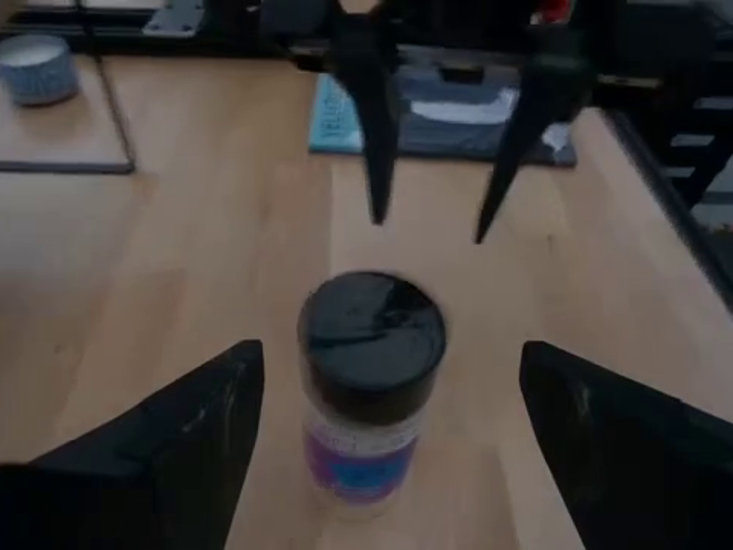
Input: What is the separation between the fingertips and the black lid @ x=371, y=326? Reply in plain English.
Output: 3.7 cm.
